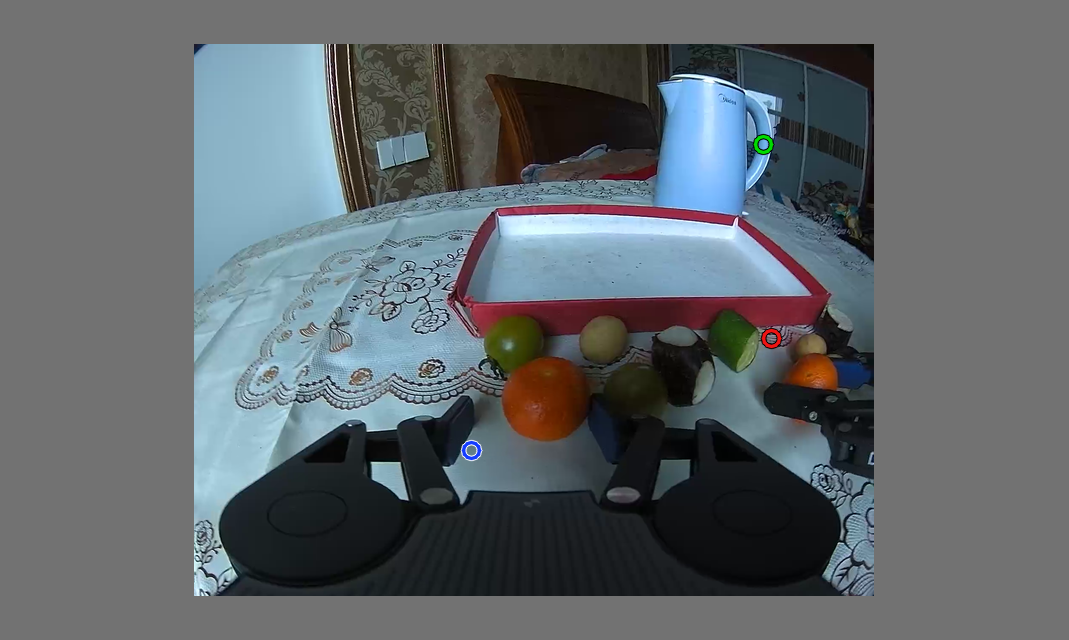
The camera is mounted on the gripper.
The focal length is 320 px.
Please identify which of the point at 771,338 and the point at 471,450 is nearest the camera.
The point at 471,450
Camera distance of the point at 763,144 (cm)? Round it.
Roughly 34 centimeters
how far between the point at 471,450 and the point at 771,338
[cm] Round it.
Roughly 23 centimeters
